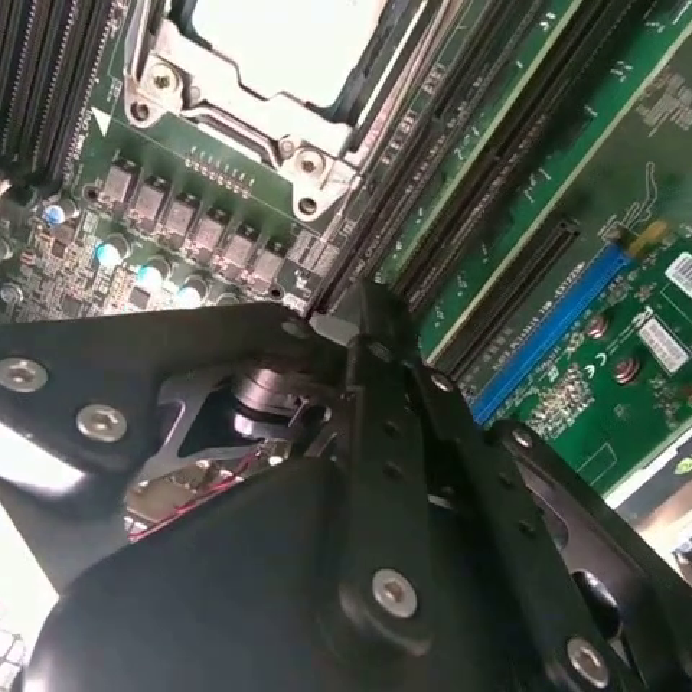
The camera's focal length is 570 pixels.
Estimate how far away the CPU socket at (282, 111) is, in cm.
16.6
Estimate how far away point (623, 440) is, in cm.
13.0
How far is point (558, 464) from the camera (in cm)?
11.8
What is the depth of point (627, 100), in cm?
12.6
